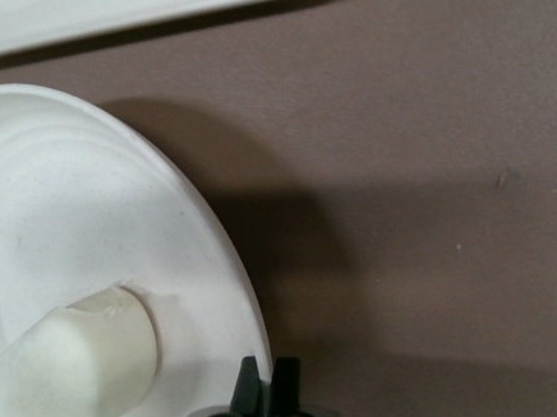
How far away does the surface at column 159, row 211 sit from the point where this was shot? Report lengths in cm.

17.3 centimetres.

what is distance of the bun at column 70, row 369 to the camera
Report lengths in cm.

16.1 centimetres from the camera.

How far from the surface at column 380, row 22 is the bun at column 70, row 369? Report lengths in cm.

roughly 14.7 centimetres

How far into the scene is the surface at column 51, row 221, counting from the camera? Report lengths in cm.

Close to 19.8 centimetres.

camera to the surface at column 353, row 115 distance pls
Report lengths in cm.

The depth is 15.8 centimetres.

Which of these two is further from the camera: the surface at column 380, row 22, the surface at column 46, row 291?

The surface at column 46, row 291 is the more distant one.

Range to the surface at column 443, row 205? Report lengths in cm.

The depth is 15.0 centimetres.

